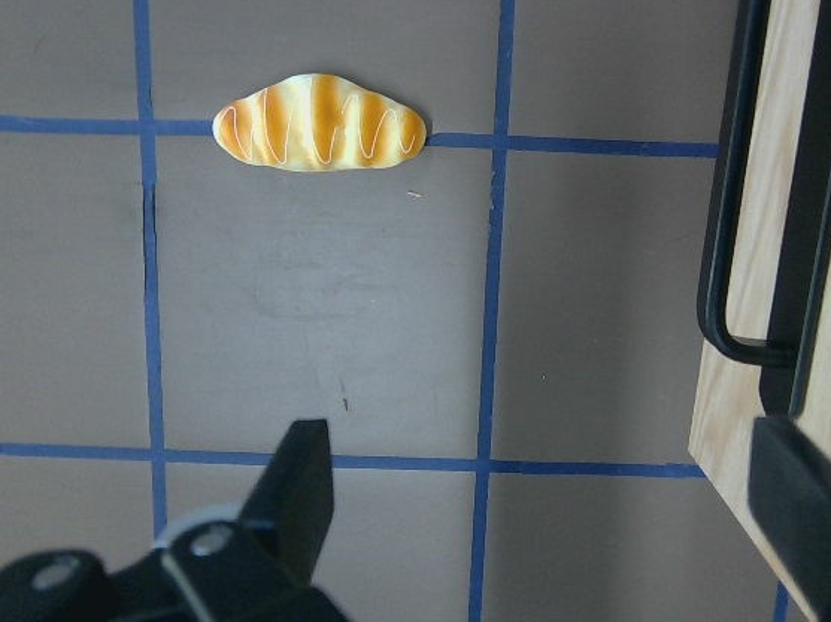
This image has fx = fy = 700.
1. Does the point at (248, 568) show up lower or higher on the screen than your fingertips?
In the image, the point at (248, 568) appears lower than the fingertips.
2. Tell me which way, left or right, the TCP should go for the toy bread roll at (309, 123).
My answer: left.
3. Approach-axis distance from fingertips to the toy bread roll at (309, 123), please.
It's 25.0 cm.
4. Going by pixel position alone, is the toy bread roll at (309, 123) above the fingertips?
Yes.
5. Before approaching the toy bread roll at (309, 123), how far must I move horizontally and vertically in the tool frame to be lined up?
Go 11.9 cm left and 6.6 cm up.
